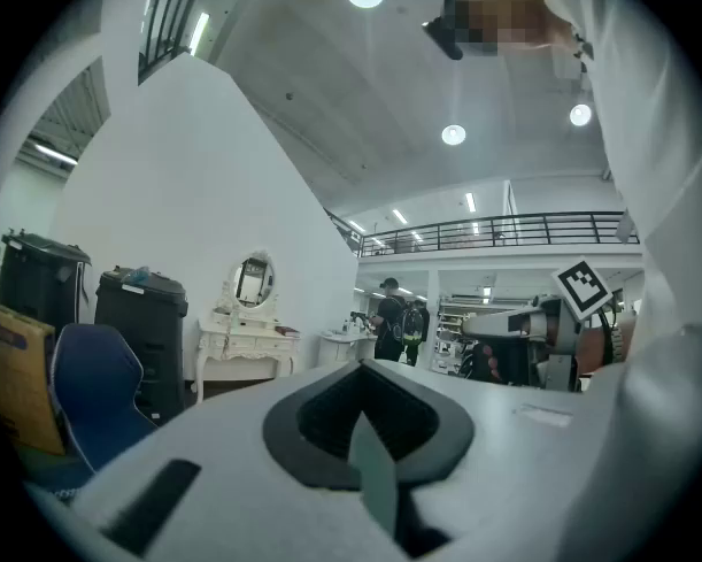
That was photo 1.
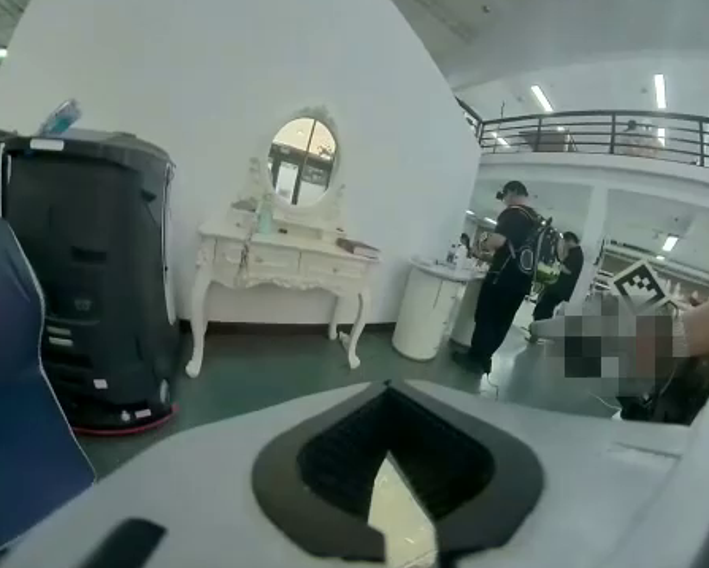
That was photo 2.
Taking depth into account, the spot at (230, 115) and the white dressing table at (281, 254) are 0.88 m apart.
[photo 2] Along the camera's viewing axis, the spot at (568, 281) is 2.44 m out.
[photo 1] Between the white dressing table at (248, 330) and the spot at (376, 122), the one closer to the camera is the white dressing table at (248, 330).
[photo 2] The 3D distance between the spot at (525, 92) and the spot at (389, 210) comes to 6.35 m.
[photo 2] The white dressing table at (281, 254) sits 1.16 m from the camera.
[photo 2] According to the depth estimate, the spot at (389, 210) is 1.82 m from the camera.
